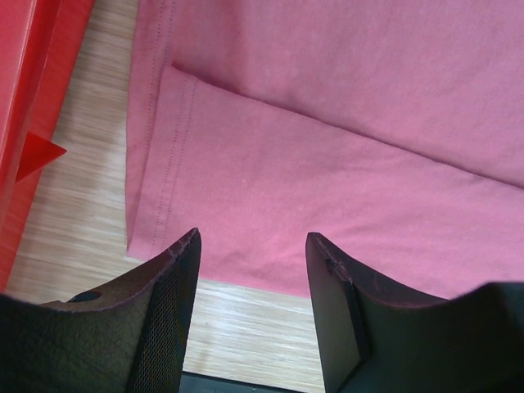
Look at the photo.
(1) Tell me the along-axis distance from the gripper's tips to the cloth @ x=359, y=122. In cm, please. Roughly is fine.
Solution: ~8 centimetres.
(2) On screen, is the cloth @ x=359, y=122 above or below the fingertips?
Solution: Above.
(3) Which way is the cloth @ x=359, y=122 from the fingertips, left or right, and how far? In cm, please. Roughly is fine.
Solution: 6 centimetres to the right.
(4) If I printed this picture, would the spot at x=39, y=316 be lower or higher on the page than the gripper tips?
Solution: Lower.
